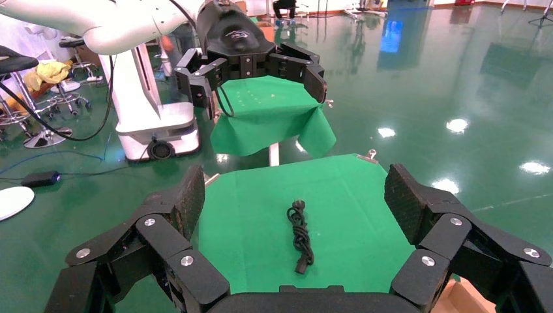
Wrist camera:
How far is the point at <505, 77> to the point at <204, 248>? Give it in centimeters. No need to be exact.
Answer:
Just about 419 centimeters.
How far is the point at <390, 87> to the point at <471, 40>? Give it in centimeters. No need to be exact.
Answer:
Just about 255 centimeters.
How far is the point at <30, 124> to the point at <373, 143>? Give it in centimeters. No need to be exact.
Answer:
Just about 356 centimeters.
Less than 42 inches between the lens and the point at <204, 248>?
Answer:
Yes.
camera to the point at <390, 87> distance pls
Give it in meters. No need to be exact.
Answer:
3.23 meters.
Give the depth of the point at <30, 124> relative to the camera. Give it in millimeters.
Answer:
3066 millimeters from the camera.
